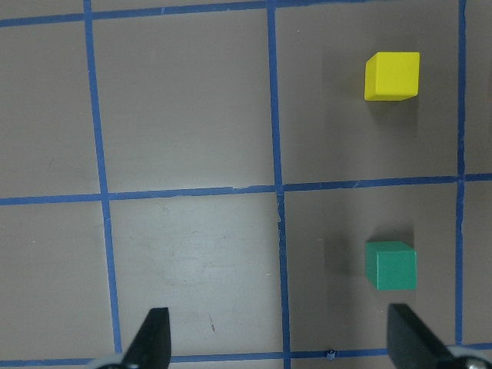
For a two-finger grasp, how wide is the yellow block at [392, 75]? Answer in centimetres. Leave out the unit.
6.4
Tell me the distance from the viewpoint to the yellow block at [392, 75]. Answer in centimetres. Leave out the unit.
41.7
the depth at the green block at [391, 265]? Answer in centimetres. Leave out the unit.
43.7
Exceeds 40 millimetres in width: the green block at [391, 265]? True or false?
true
